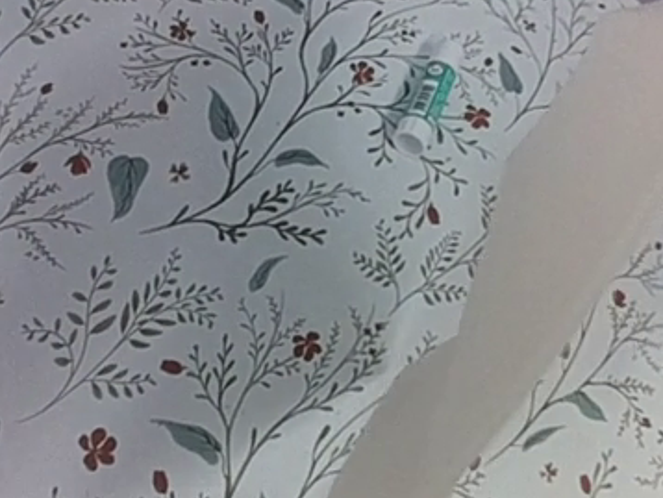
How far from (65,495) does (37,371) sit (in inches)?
2.06

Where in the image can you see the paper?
(578, 208)

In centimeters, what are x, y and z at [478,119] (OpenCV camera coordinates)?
(8.8, -7.9, 37.1)

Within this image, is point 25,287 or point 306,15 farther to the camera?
point 306,15

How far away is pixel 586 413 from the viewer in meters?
0.32

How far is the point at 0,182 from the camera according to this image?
0.879 feet

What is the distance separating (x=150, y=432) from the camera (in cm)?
25.2

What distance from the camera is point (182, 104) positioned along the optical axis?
12.28 inches

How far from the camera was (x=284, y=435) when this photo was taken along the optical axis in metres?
0.27

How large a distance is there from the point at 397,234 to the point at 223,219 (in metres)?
0.09

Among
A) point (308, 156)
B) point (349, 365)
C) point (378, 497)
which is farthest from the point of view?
point (308, 156)

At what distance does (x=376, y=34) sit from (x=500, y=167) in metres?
0.11

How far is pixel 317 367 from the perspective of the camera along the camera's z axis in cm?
28.5

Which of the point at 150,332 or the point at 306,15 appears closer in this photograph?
the point at 150,332

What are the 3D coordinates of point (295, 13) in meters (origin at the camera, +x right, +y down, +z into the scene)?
(-0.024, -0.138, 0.356)

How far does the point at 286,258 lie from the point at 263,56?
118mm

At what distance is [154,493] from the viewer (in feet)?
0.80

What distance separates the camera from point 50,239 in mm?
267
